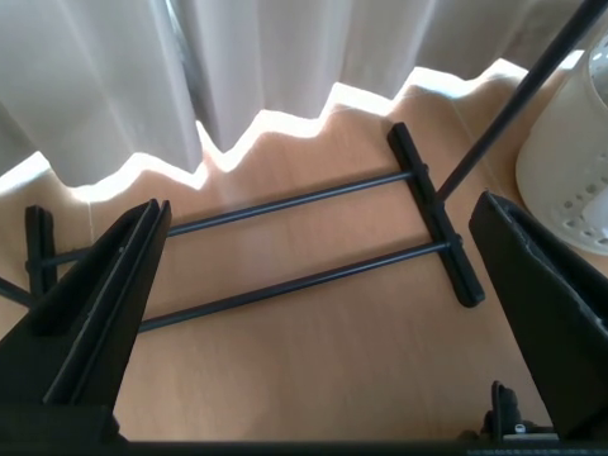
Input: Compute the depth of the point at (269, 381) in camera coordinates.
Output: 0.692 meters
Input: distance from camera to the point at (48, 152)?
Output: 0.692 meters
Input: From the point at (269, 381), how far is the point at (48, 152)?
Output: 0.544 meters
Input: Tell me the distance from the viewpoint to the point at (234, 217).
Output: 0.803 meters
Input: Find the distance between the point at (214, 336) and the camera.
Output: 0.717 meters
